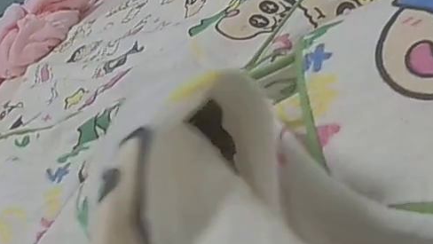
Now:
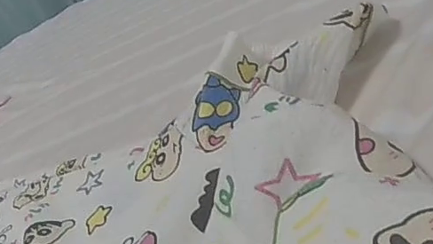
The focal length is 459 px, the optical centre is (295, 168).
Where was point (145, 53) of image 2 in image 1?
out of view
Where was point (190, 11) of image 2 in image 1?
out of view
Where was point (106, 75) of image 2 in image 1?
out of view
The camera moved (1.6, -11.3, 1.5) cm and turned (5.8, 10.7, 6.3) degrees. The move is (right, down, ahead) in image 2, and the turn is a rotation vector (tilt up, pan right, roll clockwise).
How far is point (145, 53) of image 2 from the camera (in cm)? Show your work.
Same point in image 1: out of view, so can't triangulate
Depth: about 55.0 cm
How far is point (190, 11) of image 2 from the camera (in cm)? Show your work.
Same point in image 1: out of view, so can't triangulate
Depth: about 60.7 cm
